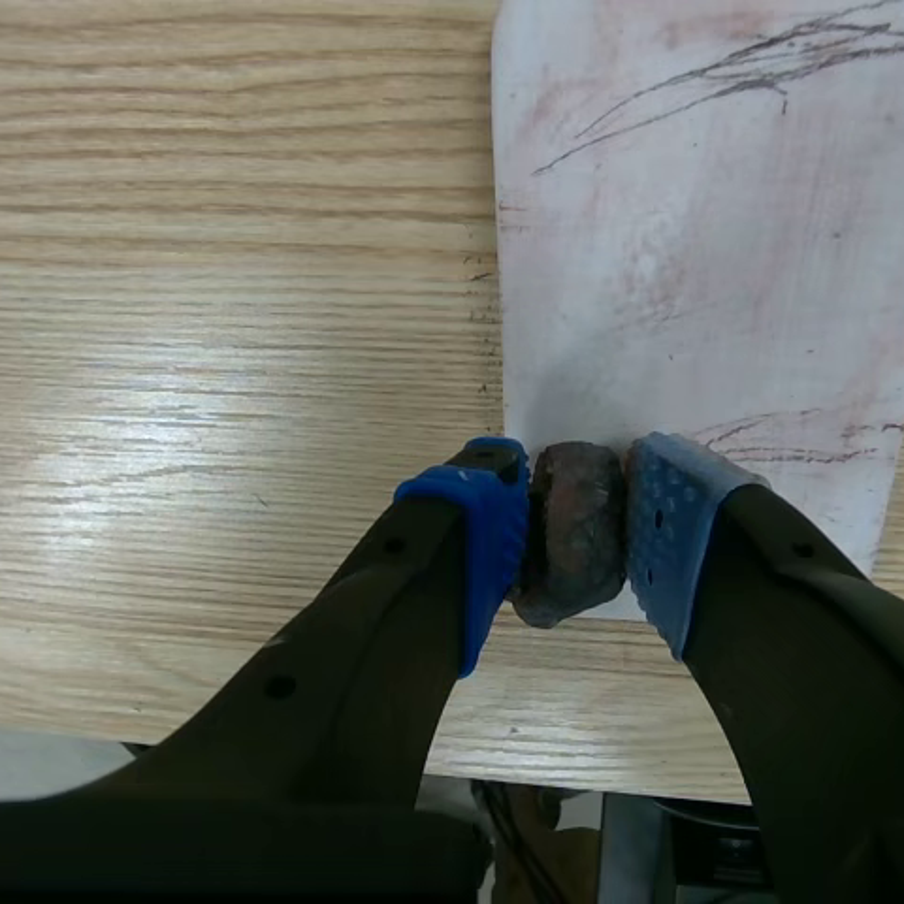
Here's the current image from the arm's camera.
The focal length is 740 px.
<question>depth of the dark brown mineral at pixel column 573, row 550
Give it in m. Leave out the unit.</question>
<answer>0.128</answer>
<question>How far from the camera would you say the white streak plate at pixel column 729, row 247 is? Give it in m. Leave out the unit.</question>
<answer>0.097</answer>
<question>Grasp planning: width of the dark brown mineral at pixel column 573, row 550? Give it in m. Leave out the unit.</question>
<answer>0.017</answer>
